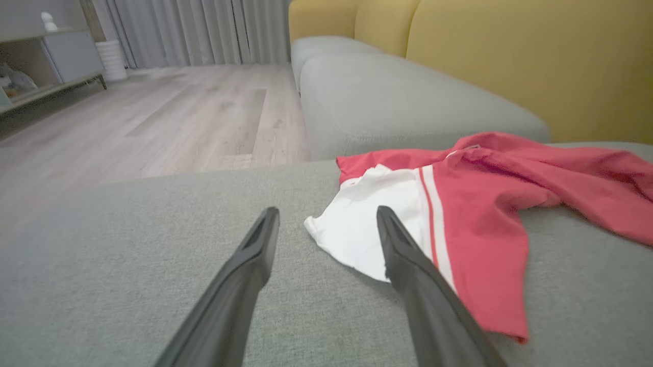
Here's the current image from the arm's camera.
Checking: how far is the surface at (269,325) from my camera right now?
Approx. 6.3 inches.
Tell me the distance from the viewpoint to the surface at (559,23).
Approx. 23.3 inches.
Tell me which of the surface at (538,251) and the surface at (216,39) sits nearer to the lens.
The surface at (538,251).
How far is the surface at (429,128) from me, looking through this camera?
Approx. 21.7 inches.
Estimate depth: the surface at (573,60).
Approx. 22.4 inches.
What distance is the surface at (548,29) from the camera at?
Approx. 24.6 inches.
